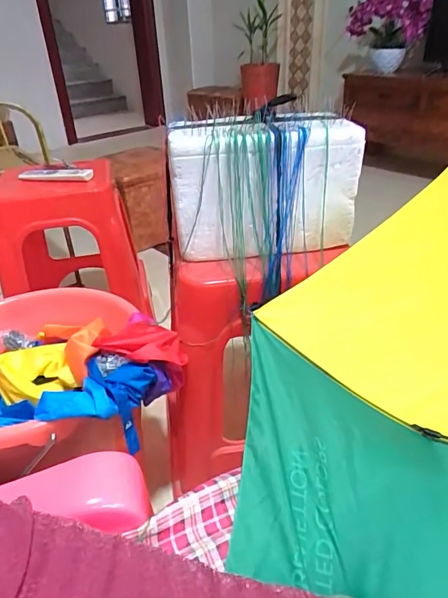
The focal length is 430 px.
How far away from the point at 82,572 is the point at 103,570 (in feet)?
0.040

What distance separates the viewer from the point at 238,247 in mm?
641

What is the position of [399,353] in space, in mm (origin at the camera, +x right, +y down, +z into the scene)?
(195, 61, 479)

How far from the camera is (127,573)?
0.262m

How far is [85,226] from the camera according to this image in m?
1.031

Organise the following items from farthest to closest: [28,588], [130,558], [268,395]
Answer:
1. [268,395]
2. [130,558]
3. [28,588]

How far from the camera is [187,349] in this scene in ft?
2.165

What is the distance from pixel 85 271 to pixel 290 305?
1.176 m

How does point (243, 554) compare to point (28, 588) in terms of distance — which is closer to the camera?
point (28, 588)

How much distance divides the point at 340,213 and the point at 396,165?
144.3 centimetres

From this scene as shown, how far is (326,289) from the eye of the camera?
1.569ft

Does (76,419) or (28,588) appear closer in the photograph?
(28,588)

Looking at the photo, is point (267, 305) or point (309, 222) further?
point (309, 222)

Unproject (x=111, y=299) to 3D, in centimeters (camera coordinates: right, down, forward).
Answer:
(-20.8, 0.1, 79.3)

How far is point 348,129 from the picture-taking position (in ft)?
1.922

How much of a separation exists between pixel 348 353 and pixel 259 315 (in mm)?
107

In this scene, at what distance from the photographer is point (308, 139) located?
0.578 m

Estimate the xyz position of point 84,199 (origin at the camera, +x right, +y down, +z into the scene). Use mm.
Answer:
(-323, -230, 999)

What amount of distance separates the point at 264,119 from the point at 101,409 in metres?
0.457

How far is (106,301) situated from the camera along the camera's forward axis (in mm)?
797

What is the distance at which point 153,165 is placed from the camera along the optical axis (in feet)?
5.029

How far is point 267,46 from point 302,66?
23.6 cm

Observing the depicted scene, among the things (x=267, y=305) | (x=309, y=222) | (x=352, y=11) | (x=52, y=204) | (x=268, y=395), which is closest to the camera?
(x=268, y=395)
